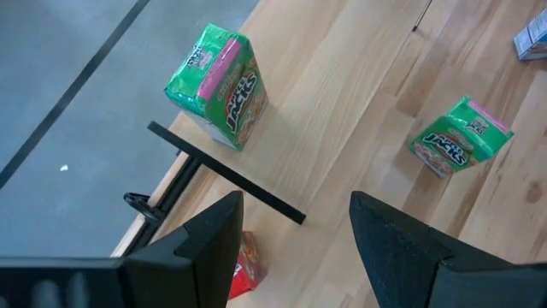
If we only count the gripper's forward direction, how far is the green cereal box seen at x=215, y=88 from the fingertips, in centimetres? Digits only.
13
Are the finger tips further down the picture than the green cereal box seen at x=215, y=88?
yes
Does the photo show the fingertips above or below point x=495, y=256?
above
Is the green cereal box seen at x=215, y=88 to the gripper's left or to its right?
left
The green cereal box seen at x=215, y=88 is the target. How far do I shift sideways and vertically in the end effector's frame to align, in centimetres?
6 to the left; 3 up
